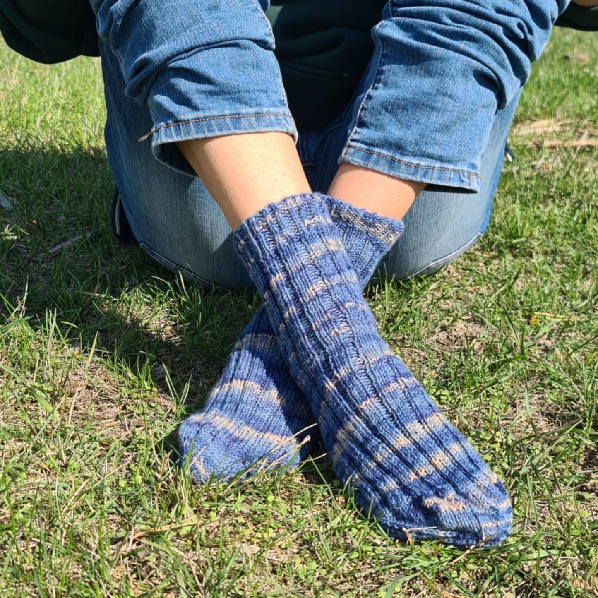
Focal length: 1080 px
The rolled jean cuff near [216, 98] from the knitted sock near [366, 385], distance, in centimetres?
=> approximately 29 cm
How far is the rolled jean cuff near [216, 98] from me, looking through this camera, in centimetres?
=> approximately 95 cm
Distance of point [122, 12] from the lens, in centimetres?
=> approximately 96 cm
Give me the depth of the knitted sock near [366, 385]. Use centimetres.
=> approximately 96 cm
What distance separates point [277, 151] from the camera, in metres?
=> approximately 0.97 m
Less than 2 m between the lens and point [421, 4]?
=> yes
